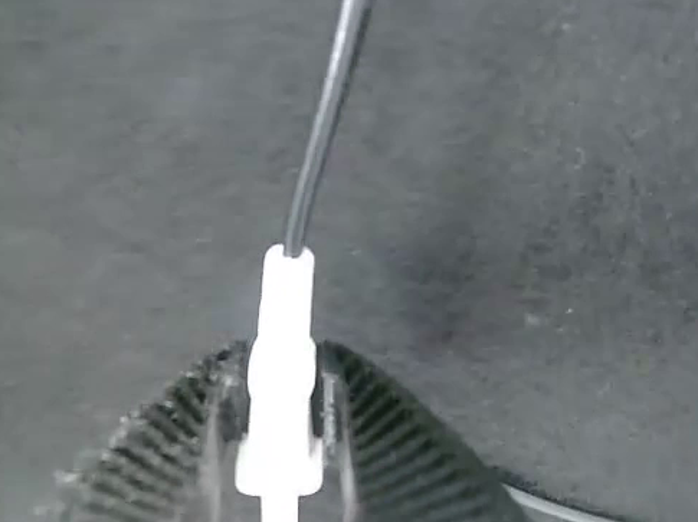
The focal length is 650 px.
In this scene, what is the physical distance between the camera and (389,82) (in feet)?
0.44

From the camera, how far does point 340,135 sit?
0.14 metres

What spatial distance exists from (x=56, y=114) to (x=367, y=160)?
0.07 metres

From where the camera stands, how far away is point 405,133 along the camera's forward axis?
0.14m

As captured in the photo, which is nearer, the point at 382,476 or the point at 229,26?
the point at 382,476

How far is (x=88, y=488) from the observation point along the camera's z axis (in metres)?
0.09

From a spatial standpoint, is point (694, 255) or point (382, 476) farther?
point (694, 255)

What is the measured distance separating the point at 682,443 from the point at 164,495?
0.15m

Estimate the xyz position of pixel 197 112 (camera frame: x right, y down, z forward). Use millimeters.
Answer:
(-32, -31, 137)

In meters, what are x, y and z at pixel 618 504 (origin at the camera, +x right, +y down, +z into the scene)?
(0.078, 0.071, 0.193)

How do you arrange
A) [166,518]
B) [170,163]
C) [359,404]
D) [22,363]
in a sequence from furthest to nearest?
[22,363] → [170,163] → [359,404] → [166,518]

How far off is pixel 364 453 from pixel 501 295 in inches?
2.76

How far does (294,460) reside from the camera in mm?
120

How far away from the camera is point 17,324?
166 millimetres

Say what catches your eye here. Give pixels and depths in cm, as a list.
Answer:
- small white plug [279,373]: 11.8 cm

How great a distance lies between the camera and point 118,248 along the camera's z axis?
15.4 centimetres

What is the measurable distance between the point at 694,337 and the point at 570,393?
3.2cm

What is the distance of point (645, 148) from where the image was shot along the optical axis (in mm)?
139
